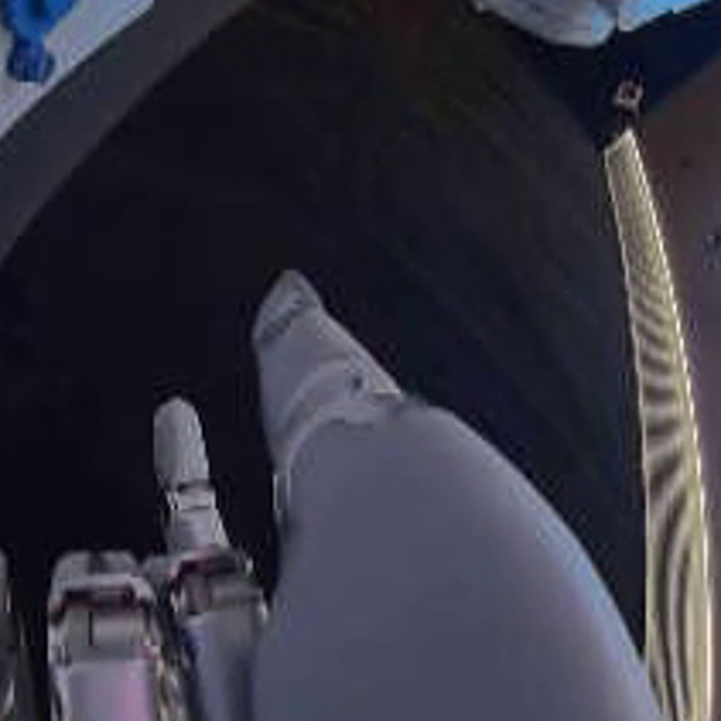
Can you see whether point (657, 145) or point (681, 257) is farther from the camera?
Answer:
Point (657, 145) is deeper.
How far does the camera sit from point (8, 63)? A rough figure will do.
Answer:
Roughly 0.2 metres.
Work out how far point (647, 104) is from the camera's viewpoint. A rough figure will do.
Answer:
2.4 metres or so.
